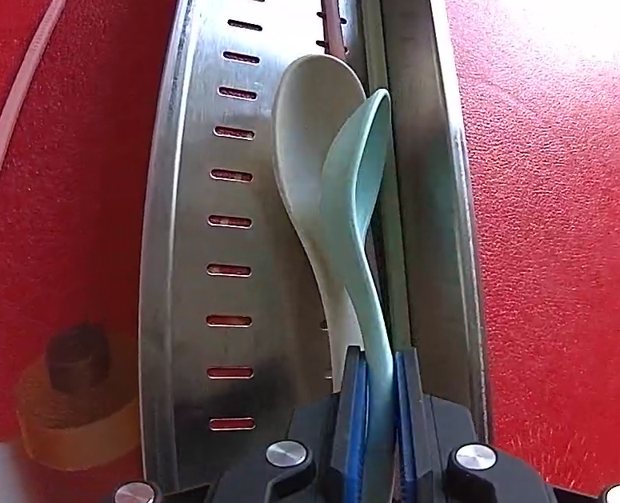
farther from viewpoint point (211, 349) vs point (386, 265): Point (386, 265)
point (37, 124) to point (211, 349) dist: 91 millimeters
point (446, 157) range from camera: 148 millimeters
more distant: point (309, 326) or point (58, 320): Point (309, 326)
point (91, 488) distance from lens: 122 millimeters
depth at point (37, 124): 139 millimeters
